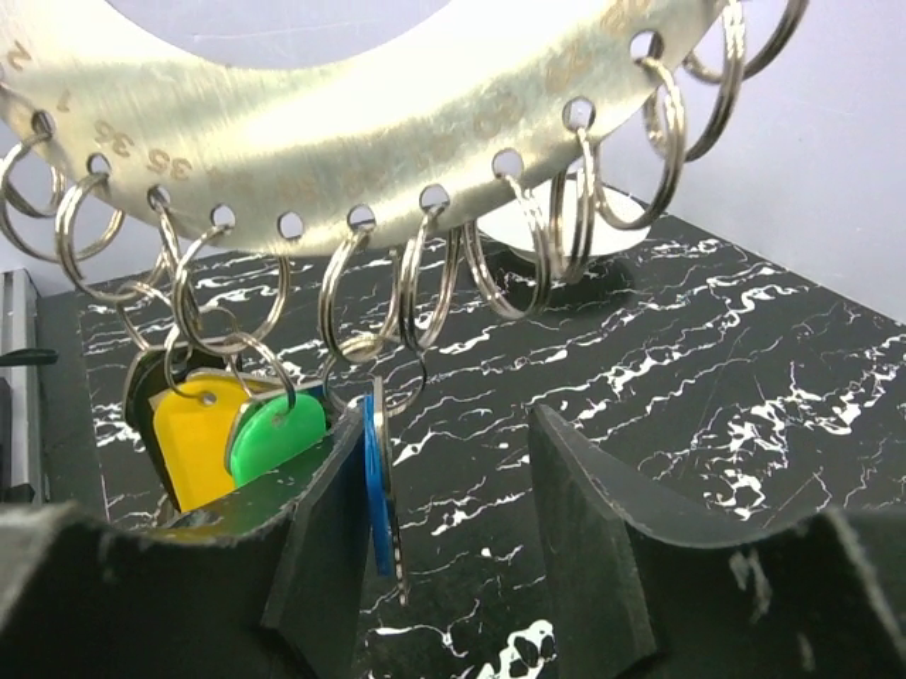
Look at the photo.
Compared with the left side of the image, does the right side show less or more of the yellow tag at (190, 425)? less
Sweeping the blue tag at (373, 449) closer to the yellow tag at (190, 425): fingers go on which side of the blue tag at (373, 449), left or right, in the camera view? right
